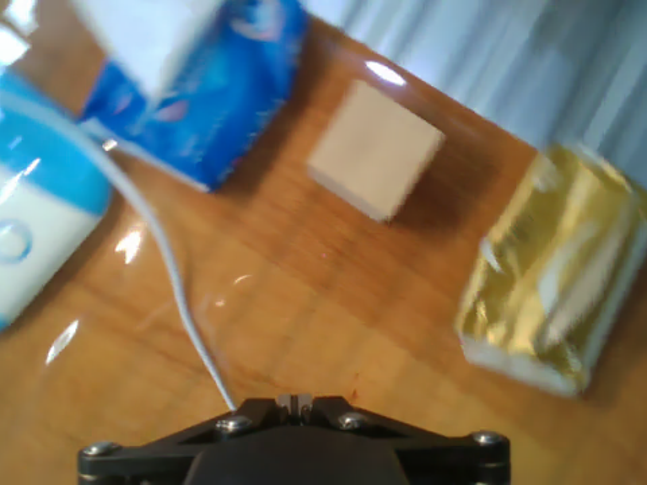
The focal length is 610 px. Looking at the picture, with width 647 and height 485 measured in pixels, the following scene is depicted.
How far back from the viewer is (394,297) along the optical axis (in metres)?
0.415

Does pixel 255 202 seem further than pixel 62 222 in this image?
Yes

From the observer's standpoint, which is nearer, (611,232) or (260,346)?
(611,232)

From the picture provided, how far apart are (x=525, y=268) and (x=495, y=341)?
0.168 ft

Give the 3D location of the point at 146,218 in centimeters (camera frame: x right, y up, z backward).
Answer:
(-11.9, 1.6, -40.4)

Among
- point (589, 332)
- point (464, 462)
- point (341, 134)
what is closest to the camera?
point (464, 462)

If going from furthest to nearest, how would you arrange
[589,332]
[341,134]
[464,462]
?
1. [589,332]
2. [341,134]
3. [464,462]

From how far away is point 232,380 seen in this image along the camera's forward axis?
0.407 meters

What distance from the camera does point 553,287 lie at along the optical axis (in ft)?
1.223

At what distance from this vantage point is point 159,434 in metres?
0.403

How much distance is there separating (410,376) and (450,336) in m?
0.039

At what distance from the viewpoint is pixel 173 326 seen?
1.332 ft

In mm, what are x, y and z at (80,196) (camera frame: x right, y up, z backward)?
(-153, 29, -380)

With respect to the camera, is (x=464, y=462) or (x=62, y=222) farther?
(x=62, y=222)

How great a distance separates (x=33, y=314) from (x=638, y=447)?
1.359 feet

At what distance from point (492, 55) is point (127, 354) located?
32.1 cm

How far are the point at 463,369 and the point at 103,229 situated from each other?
260mm

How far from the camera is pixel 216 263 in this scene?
0.410 m

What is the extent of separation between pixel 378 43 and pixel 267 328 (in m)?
0.209

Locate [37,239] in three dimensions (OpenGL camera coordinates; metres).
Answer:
(-0.179, 0.002, -0.376)

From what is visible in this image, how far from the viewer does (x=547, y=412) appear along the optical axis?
41.6cm

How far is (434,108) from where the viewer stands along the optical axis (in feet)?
1.379

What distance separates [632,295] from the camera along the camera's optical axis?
16.61 inches
